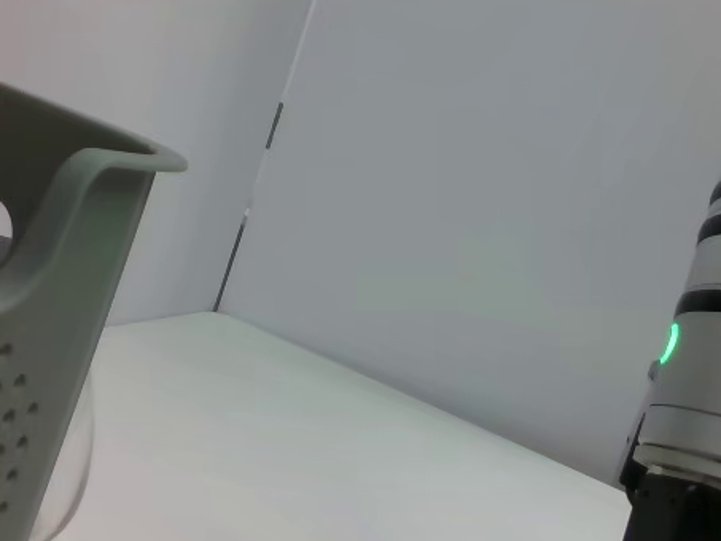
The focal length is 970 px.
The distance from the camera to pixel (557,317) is 81.2 centimeters.
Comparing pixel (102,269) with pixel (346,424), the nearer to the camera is pixel (102,269).
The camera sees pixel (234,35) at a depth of 76.4 centimeters.
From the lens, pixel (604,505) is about 71.8 centimeters away.
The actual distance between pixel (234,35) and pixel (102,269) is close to 53.5 centimeters.
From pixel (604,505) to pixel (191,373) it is 31.8 centimeters.
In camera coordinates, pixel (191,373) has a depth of 70.5 centimeters.
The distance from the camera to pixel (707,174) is 77.3 centimeters.
